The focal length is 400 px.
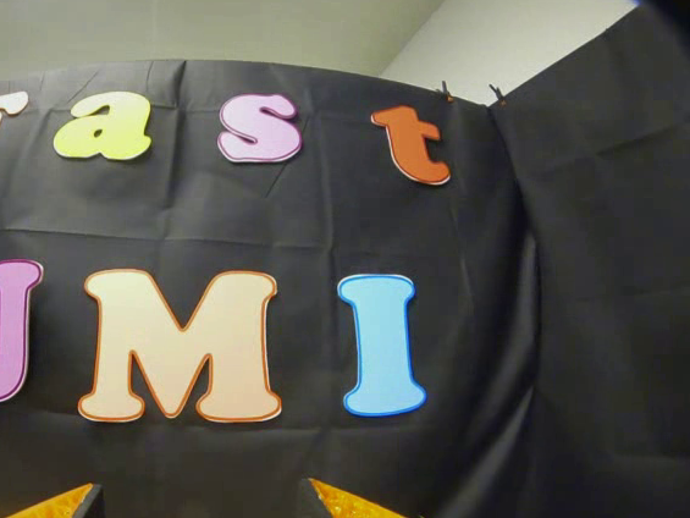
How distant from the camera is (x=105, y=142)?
29.30 inches

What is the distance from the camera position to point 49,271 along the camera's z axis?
578mm

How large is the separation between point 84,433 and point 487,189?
46.08 inches

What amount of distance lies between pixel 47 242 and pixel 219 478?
622 millimetres

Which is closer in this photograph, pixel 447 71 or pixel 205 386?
pixel 205 386

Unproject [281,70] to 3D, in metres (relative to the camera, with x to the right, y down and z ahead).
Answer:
(-0.129, -0.627, 1.019)

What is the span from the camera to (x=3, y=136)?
65.0cm

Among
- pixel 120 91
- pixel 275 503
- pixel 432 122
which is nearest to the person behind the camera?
pixel 275 503

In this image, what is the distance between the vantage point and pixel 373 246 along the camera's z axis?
2.863ft

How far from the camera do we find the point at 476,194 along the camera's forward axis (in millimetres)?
1039

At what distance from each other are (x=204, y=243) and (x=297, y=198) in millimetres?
243

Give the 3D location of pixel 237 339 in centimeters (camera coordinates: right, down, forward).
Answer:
(-19.6, 16.8, 69.0)

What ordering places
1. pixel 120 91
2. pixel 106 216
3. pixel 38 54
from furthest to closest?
1. pixel 38 54
2. pixel 120 91
3. pixel 106 216

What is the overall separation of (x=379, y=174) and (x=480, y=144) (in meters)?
0.420

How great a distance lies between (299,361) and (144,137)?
66.1 centimetres

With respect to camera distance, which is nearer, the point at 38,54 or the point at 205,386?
the point at 205,386

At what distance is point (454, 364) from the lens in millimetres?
825

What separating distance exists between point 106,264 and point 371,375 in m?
0.574

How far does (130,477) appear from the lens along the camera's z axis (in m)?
0.514

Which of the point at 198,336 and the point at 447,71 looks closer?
the point at 198,336

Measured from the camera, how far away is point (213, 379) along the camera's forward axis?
642 mm

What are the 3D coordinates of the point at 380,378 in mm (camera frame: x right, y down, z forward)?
(82, 262, 755)

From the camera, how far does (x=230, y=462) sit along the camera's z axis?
1.943 feet
